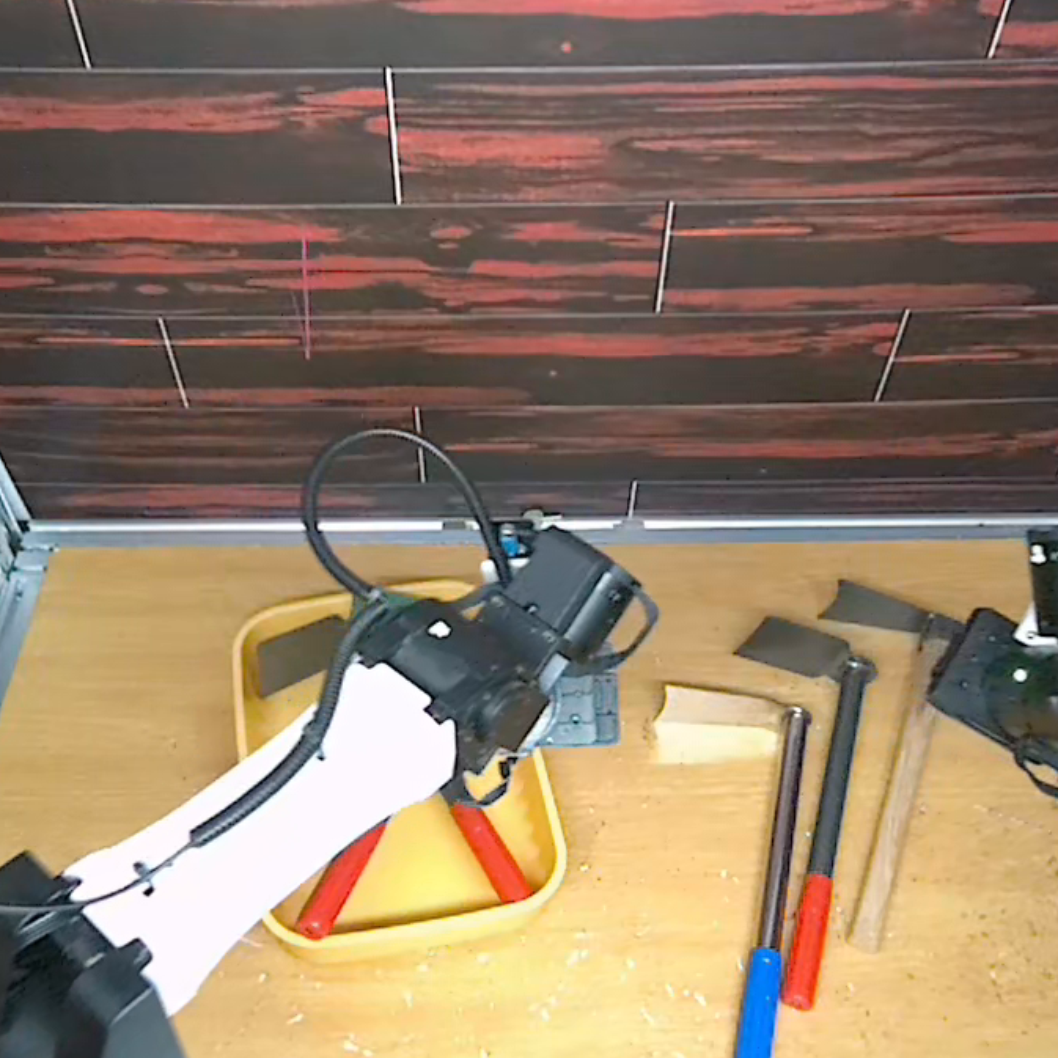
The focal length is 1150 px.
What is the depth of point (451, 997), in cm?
91.1
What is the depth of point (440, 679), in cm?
56.1
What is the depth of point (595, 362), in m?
1.094
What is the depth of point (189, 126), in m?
0.901
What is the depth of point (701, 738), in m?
1.094
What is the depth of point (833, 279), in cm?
101.2
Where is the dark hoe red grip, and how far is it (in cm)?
(804, 645), 110.2 cm
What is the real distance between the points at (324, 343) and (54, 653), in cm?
41.0
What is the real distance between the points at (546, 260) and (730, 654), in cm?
40.5
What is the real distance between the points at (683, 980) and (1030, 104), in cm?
73.9
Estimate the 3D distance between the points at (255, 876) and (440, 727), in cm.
11.1
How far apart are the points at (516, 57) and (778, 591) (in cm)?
56.0
